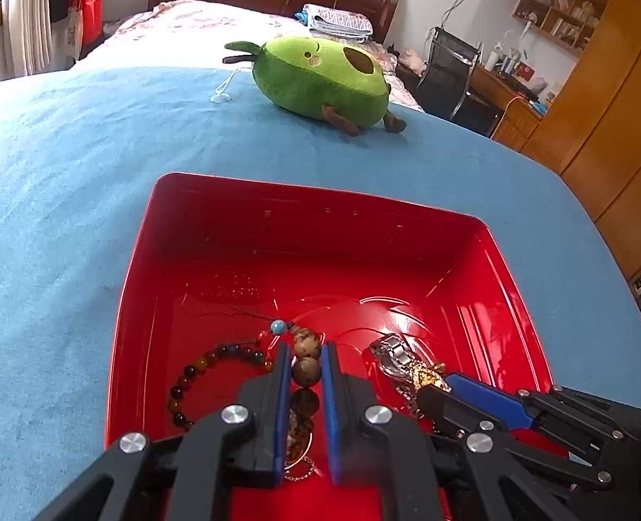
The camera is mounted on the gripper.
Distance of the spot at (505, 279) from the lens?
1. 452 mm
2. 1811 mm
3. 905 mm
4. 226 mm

4

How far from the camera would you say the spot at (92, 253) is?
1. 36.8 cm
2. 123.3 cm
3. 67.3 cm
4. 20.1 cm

4

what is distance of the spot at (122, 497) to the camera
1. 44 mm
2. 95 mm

1

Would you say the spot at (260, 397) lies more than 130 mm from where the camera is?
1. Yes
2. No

2

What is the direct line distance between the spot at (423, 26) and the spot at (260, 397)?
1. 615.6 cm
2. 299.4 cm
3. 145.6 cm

2

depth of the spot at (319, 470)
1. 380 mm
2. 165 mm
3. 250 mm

2

